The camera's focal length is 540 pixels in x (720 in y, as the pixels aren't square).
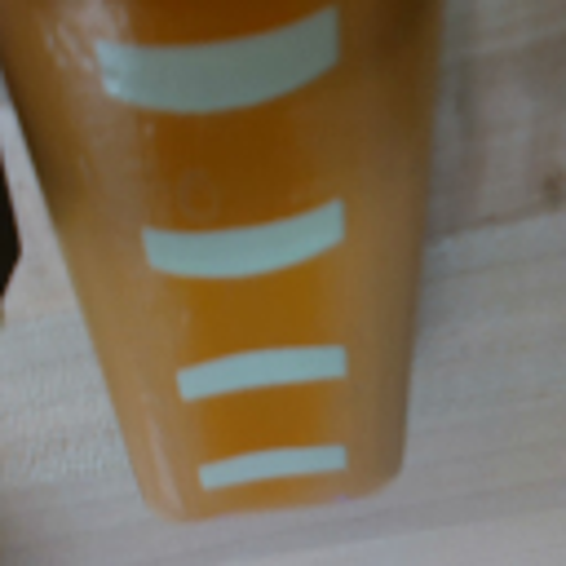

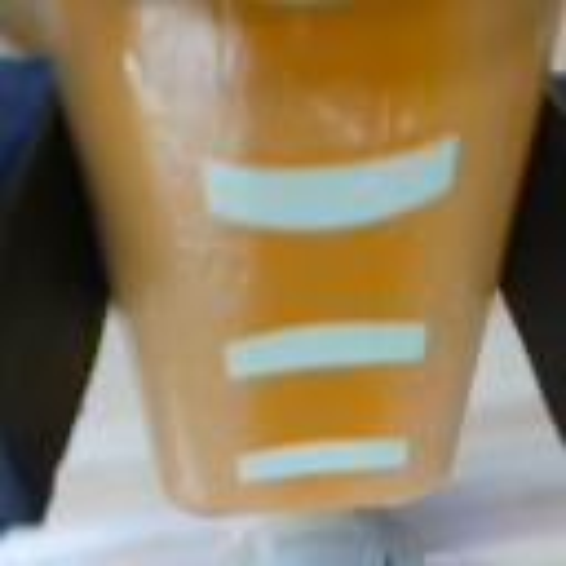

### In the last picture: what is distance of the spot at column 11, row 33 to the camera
The estimated depth of the spot at column 11, row 33 from the camera is 19.3 cm.

